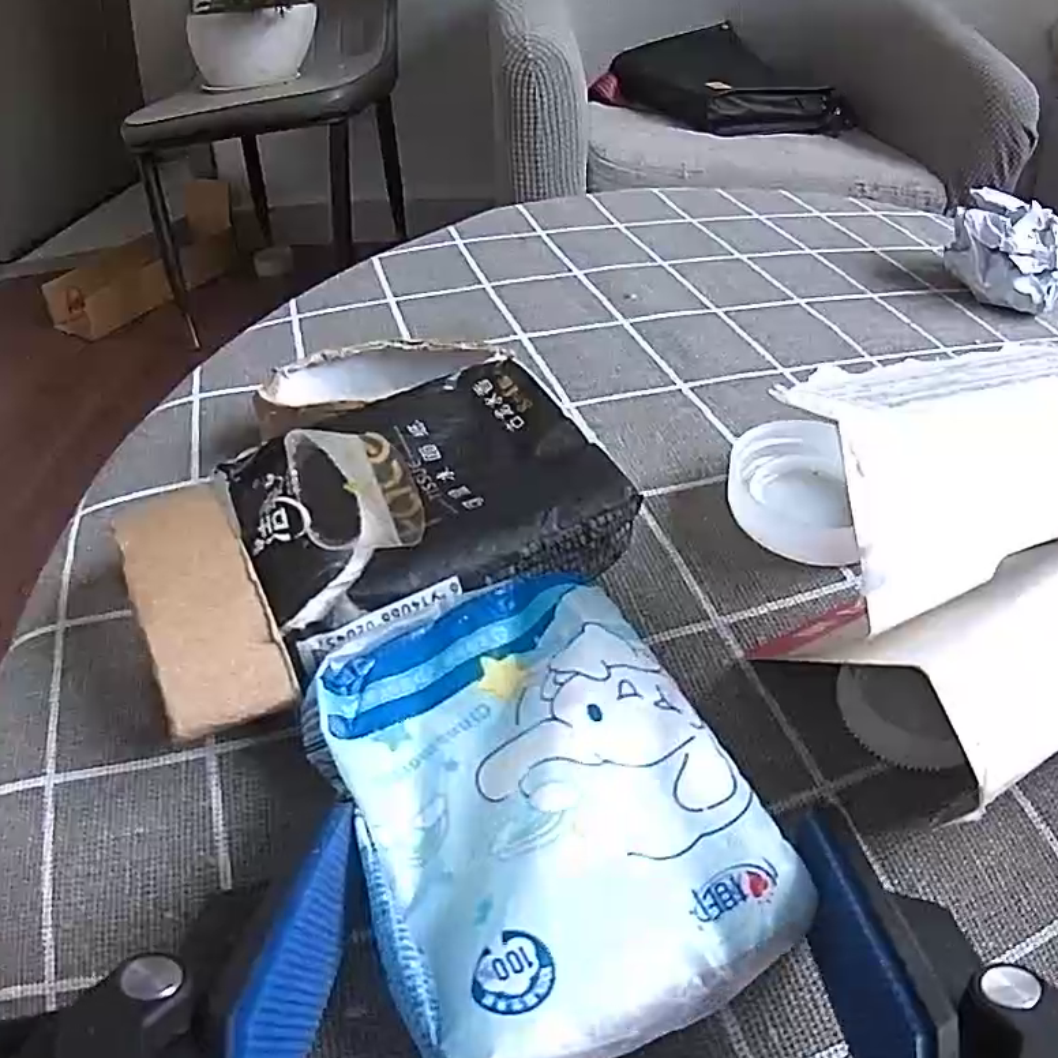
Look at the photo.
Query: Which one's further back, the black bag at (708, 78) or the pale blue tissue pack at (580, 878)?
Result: the black bag
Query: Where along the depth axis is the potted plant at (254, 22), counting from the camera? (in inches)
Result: 39.8 in
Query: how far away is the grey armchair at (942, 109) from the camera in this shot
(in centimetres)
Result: 91.4 cm
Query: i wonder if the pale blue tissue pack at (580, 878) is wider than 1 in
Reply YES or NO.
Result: YES
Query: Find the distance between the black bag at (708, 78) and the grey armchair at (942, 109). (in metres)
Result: 0.351 m
